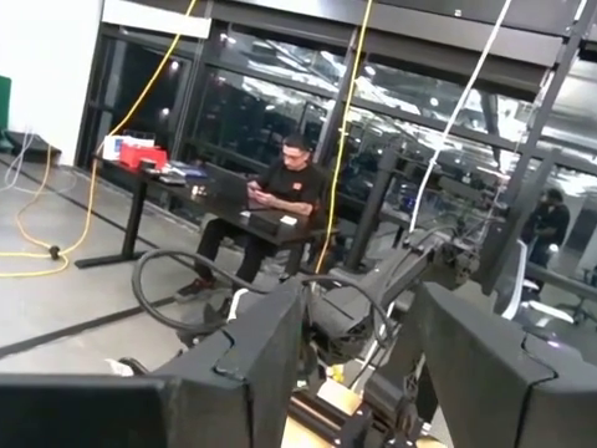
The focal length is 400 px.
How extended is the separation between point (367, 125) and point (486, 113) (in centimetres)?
96.5

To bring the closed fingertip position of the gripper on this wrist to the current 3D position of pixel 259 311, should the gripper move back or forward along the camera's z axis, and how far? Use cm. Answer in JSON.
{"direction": "back", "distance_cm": 2.5}

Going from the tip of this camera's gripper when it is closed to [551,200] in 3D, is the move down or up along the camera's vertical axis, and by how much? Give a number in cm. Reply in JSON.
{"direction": "up", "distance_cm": 19.6}

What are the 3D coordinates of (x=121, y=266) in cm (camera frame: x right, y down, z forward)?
(-125.9, 30.7, 293.8)

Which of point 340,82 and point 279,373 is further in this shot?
point 340,82

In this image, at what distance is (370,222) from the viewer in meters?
1.193

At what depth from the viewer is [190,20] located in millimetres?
4065

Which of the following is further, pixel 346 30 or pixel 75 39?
pixel 75 39

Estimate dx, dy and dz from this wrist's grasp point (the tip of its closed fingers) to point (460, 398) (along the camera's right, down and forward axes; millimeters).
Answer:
(16, 15, -31)

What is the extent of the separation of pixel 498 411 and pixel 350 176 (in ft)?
11.720

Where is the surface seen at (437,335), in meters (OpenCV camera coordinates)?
(0.032, 0.025, 0.089)

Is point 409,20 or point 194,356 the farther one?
point 409,20

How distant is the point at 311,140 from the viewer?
12.171 ft

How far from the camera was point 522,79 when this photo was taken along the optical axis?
2855 mm

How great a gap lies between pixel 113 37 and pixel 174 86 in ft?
3.430

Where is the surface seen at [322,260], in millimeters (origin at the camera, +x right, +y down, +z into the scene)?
(161, 238, 2614)

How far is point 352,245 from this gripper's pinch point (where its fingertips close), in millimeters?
1135

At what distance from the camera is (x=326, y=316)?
1.501 ft

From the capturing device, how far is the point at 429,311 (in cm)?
9.4

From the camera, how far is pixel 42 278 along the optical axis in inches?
99.00

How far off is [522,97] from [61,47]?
4.621 m

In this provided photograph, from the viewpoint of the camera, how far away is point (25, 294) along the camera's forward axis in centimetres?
230.2

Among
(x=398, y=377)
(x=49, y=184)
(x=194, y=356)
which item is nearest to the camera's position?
(x=194, y=356)

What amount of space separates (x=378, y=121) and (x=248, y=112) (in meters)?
1.309

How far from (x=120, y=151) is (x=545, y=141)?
3.021 metres

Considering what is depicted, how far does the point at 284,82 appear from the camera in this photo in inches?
148.87

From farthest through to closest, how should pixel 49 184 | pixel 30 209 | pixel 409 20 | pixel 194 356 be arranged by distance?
pixel 49 184 → pixel 30 209 → pixel 409 20 → pixel 194 356
